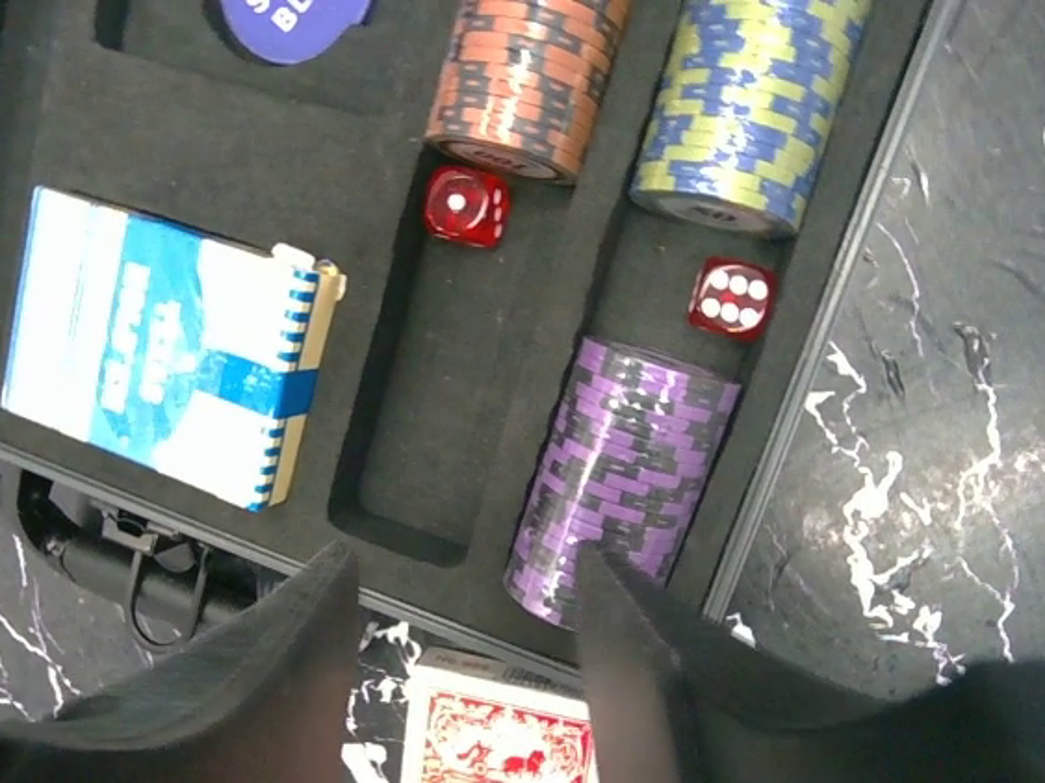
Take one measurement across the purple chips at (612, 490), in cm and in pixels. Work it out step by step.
True span: about 3.8 cm
Opposite edges: (539, 465), (692, 518)
Span in the image = sqrt((692 - 539)^2 + (518 - 465)^2) = 162 px
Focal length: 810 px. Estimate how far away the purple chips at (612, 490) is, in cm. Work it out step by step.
Depth = focal length * true span / span in the image = 810 * 3.8 / 162 = 19.0 cm
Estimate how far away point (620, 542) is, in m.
0.187
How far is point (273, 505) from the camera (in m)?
0.225
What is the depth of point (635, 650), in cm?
9.4
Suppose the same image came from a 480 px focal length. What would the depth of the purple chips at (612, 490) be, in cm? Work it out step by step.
Depth = focal length * true span / span in the image = 480 * 3.8 / 162 = 11.3 cm
